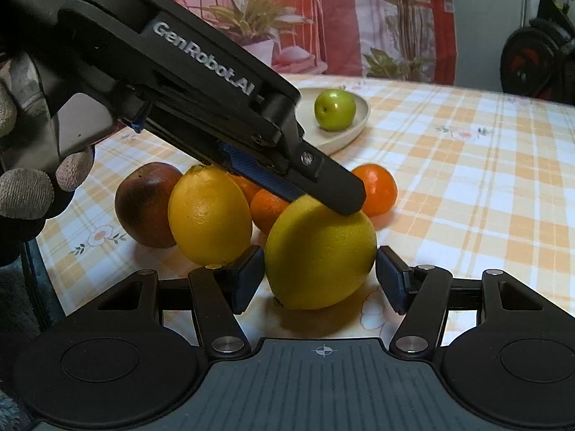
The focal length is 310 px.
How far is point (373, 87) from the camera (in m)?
0.490
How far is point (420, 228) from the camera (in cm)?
20.5
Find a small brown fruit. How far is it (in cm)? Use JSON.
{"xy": [142, 196], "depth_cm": 18.9}
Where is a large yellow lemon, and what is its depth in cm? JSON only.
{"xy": [319, 254], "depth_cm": 12.4}
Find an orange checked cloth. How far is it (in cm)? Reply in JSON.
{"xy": [554, 196], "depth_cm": 20.6}
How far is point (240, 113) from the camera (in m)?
0.084
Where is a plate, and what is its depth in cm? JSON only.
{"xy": [329, 142], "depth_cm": 27.6}
